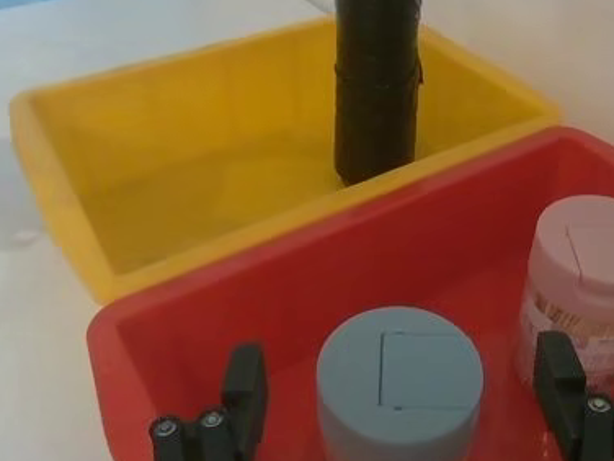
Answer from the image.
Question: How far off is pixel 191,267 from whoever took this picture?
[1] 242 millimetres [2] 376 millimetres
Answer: 1

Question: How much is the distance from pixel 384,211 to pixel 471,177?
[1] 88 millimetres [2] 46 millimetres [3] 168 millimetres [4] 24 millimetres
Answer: 2

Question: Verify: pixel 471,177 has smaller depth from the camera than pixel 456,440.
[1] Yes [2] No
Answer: 2

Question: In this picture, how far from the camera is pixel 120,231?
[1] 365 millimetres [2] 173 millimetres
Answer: 1

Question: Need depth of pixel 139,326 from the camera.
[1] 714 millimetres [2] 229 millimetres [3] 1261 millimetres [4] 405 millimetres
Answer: 2

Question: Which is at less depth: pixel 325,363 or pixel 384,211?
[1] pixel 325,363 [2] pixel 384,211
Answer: 1

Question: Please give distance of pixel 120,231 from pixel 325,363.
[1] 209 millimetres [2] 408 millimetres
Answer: 1

